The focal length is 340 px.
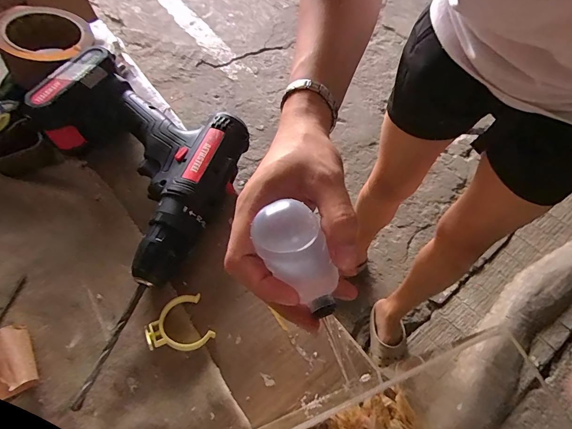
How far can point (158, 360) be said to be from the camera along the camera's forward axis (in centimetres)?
26.6

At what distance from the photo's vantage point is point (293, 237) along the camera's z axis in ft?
0.640

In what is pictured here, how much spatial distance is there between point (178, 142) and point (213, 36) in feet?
5.484

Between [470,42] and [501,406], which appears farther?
[501,406]

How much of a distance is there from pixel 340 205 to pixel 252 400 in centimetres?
16.5

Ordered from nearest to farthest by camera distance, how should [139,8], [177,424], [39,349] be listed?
1. [177,424]
2. [39,349]
3. [139,8]

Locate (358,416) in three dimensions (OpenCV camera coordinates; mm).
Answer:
(53, 148, 247)

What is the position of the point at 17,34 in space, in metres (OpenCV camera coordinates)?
(-0.311, -0.208, 0.384)

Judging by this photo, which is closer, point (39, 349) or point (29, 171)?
point (39, 349)

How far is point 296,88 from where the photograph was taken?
0.268 metres

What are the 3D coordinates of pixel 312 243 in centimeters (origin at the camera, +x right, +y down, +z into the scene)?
(1.6, 1.7, 19.6)

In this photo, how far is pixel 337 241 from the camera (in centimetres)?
20.5

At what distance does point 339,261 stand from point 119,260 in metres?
0.215

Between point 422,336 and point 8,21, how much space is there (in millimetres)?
1145

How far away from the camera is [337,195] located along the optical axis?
20.9 cm

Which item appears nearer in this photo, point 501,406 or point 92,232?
point 92,232

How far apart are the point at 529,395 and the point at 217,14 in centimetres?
211.2

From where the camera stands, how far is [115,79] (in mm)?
355

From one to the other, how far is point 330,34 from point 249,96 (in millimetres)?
1304

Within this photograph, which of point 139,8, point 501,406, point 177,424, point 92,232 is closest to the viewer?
point 177,424

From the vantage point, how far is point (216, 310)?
28.6 cm

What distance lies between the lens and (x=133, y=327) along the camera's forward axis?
275 mm

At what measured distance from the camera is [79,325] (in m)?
0.277
